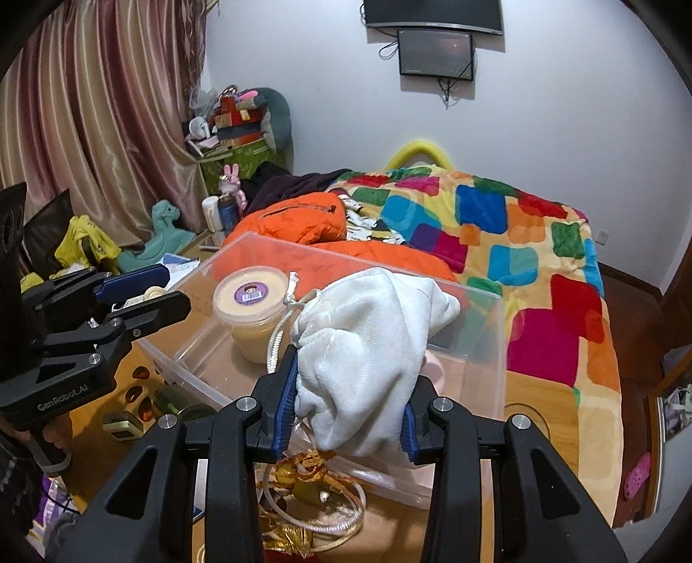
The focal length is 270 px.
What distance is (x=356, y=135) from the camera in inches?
57.95

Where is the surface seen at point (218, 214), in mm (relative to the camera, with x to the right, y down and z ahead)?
(-507, -305, 1003)

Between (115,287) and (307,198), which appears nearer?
(115,287)

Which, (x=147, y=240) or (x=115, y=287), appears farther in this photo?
(x=147, y=240)

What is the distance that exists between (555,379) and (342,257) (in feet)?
1.283

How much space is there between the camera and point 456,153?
4.231 ft

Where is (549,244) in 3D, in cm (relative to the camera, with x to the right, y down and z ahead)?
(48.7, -9.9, 47.6)

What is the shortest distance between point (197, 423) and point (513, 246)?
2.197ft

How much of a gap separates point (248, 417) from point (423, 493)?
85mm

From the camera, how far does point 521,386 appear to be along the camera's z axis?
0.201 meters

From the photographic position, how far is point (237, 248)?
255mm

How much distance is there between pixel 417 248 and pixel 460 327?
0.416 metres

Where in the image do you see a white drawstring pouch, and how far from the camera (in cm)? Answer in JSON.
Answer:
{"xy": [367, 347], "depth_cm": 8.5}

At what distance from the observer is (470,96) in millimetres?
1031

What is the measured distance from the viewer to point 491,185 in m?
0.644

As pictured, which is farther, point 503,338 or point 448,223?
point 448,223

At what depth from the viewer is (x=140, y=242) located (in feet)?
4.370

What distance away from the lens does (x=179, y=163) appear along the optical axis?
4.723 feet
